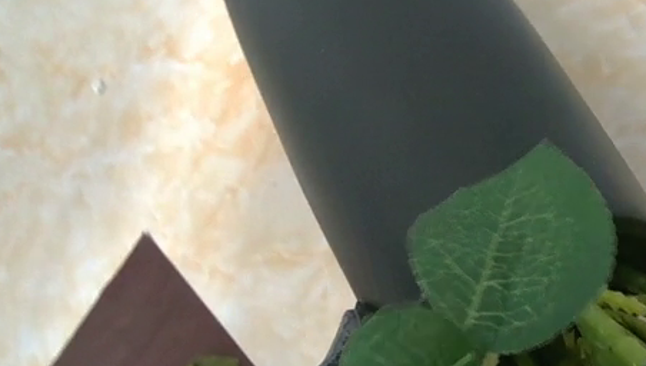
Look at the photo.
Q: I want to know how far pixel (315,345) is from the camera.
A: About 27.2 centimetres.
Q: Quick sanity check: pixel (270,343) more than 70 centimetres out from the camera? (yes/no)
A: No.
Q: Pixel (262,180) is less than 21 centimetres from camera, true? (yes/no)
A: No.
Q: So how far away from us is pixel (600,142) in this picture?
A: About 13.5 centimetres.
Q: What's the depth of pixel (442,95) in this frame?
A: About 15.0 centimetres.
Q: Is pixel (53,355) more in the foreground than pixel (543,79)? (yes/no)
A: No.
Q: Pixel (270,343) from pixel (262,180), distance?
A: About 8.5 centimetres.
